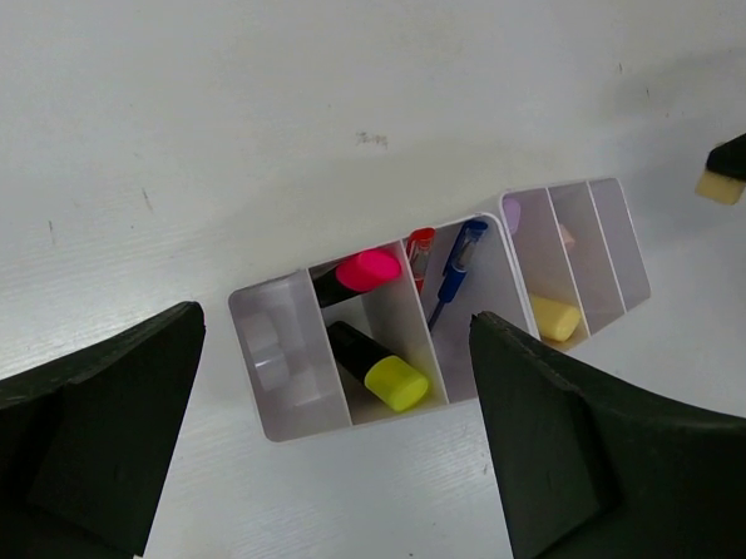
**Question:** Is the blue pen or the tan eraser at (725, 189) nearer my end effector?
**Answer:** The blue pen

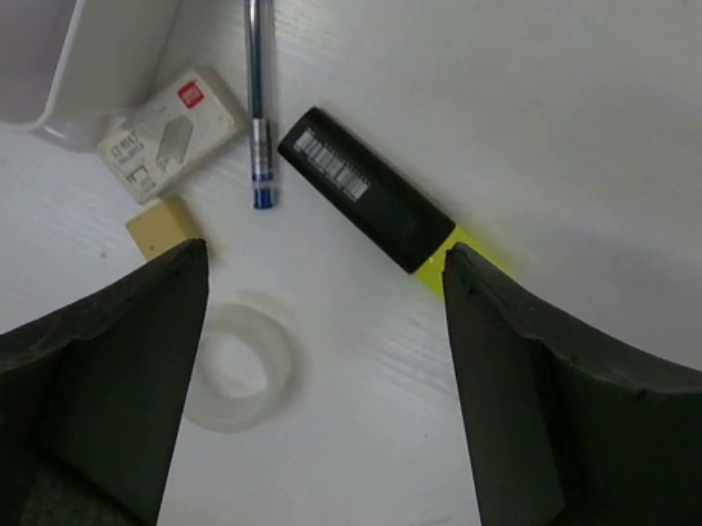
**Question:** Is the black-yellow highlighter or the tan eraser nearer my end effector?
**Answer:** The black-yellow highlighter

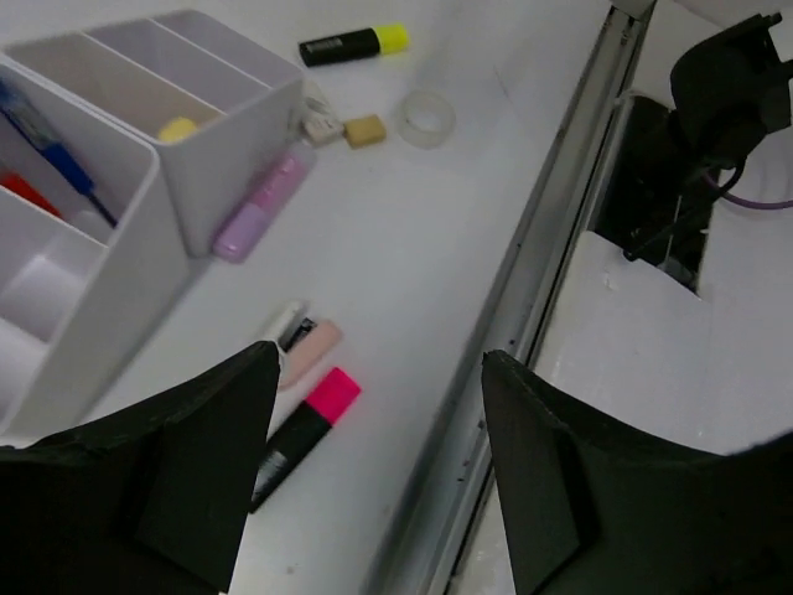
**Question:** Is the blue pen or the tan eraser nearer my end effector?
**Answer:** The blue pen

